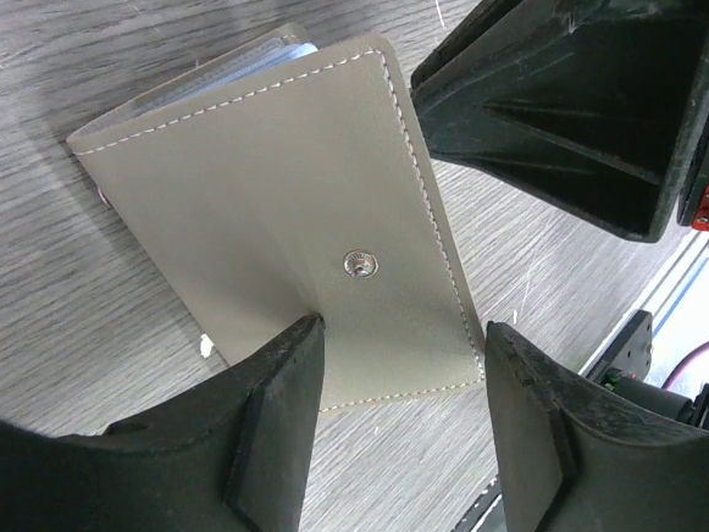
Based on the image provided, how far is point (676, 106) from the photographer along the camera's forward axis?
0.101 metres

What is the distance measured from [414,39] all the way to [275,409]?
15.7cm

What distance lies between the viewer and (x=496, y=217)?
26.1cm

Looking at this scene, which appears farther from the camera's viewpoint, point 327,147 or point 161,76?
point 161,76

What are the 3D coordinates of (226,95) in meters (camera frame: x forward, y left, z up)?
(0.116, 0.027, 0.036)

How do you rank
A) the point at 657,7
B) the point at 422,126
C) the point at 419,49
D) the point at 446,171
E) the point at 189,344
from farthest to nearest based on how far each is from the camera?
the point at 446,171 > the point at 419,49 > the point at 189,344 > the point at 422,126 > the point at 657,7

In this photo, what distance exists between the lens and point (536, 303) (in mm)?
308

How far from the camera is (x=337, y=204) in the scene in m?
0.127

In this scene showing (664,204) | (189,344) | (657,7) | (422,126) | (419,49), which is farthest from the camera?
(419,49)

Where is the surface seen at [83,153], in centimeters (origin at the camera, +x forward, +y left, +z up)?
(12.5, 6.1, 2.6)

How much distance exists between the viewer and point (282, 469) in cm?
10.2

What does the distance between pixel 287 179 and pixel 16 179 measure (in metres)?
0.063

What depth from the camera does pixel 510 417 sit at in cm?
10.5

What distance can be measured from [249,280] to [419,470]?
0.166 metres

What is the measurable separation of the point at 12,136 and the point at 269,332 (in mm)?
76

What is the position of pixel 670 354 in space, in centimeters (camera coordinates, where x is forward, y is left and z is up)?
(51.2, -32.7, -9.2)

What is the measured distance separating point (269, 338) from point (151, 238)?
4.1cm

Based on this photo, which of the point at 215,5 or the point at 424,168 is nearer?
the point at 424,168

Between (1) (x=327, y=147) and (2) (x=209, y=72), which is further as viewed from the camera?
(2) (x=209, y=72)

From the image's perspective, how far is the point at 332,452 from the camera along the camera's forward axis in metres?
0.218

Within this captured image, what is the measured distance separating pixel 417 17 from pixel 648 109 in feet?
0.383

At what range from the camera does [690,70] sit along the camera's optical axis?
0.093m

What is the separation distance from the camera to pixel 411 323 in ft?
0.467
